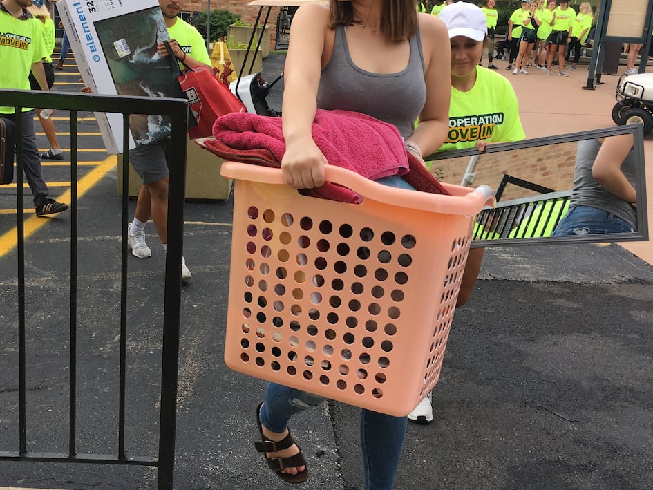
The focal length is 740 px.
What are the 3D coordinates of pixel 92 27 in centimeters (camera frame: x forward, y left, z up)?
(436, 141, 131)

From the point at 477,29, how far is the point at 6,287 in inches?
123

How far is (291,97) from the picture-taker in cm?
184

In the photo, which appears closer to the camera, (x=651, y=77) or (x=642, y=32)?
(x=651, y=77)

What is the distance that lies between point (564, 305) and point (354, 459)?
7.83ft

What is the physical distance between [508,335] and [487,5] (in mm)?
19558

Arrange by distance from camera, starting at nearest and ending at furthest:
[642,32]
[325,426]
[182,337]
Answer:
[325,426] < [182,337] < [642,32]

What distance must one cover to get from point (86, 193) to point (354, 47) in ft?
17.4

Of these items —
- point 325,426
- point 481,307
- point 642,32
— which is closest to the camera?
point 325,426

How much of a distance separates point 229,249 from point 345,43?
11.8 feet

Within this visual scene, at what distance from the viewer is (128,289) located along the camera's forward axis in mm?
4624

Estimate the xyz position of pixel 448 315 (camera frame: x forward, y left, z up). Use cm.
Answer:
(199, -32, -18)

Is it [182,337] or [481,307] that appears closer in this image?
[182,337]

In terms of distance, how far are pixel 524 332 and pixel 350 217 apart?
9.80ft

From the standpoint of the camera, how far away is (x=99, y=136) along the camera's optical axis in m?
9.48

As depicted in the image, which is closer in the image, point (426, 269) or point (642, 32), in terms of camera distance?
point (426, 269)

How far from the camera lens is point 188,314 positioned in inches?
169

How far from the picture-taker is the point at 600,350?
4255 millimetres

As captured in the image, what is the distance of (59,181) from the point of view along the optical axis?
7210 mm

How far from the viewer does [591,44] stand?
1099 inches

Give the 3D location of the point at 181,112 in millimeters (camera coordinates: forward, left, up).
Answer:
(1951, 386, 352)

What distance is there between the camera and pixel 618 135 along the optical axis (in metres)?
2.64

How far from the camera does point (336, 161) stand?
5.75ft
